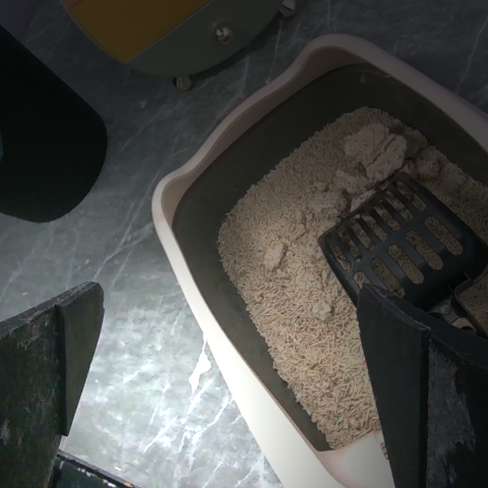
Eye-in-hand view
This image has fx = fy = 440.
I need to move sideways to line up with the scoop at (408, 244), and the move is 0.120m right.
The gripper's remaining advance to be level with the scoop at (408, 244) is 0.118m.
